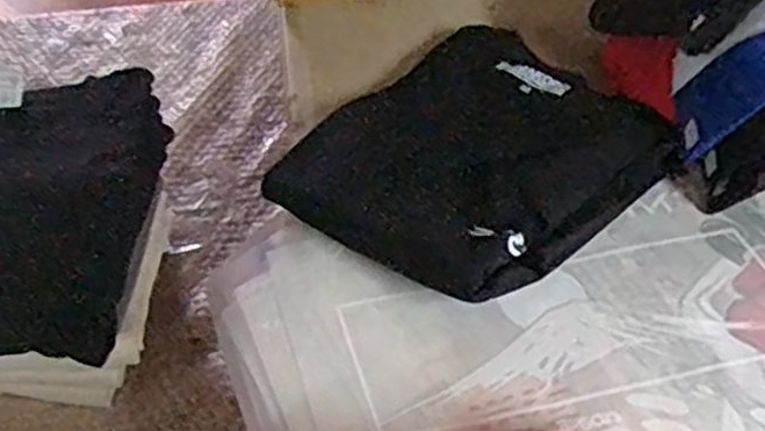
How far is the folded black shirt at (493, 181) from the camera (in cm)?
60.6
